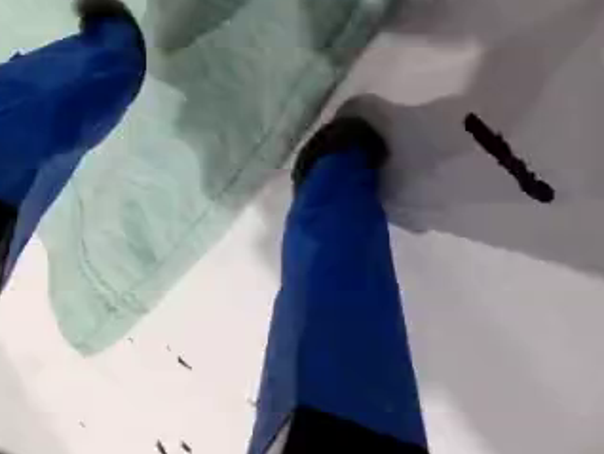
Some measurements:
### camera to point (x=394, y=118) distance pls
Roughly 5.5 inches.

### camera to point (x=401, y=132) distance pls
Roughly 5.5 inches.

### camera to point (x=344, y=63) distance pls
Roughly 5.6 inches.

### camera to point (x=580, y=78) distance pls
Roughly 4.5 inches.

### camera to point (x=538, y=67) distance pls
Roughly 4.7 inches.

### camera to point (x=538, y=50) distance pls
Roughly 4.6 inches.

